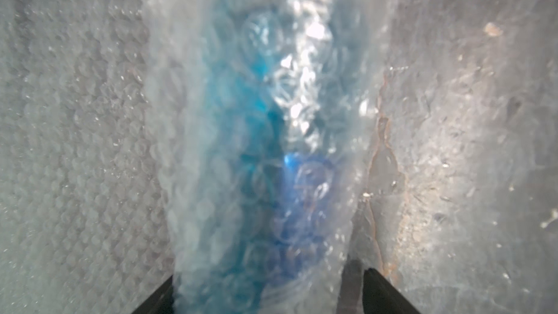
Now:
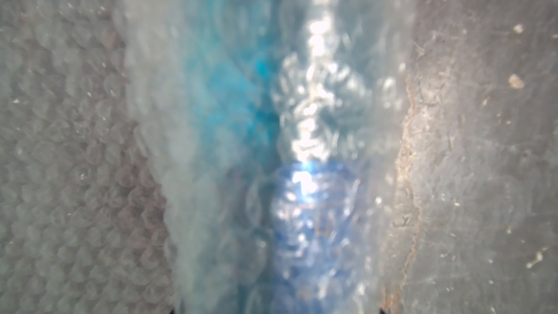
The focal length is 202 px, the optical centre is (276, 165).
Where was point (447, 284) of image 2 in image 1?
[447, 250]
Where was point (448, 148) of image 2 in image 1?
[426, 110]
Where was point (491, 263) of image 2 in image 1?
[495, 225]
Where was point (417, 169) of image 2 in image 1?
[396, 136]
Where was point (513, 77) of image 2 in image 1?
[489, 25]
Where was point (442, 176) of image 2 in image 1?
[424, 138]
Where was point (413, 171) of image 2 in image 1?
[393, 138]
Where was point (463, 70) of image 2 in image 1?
[431, 30]
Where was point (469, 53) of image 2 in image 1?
[434, 13]
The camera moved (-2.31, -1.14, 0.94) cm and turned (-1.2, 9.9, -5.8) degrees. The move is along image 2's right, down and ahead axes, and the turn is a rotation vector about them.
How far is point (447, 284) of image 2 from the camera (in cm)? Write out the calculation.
In image 1: (447, 250)
Lens distortion: small, but non-square pixels can throw off triangulation
Depth: about 9.4 cm
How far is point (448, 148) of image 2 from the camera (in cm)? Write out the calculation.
In image 1: (426, 110)
Lens distortion: small
With the camera's turn undone = (426, 110) rotated by (1.2, -9.9, 5.8) degrees = (382, 124)
Shift in x = 382 - 448 = -66 px
Pixels from centre = 382 - 276 = 106 px
Depth = (focal length * move right - pixels from centre * move ahead) / shift = (202 * (-2.31) - 106 * 0.94) / (-66) = (-466.62 - 99.64) / (-66) = -566.26 / (-66) = 8.6 cm
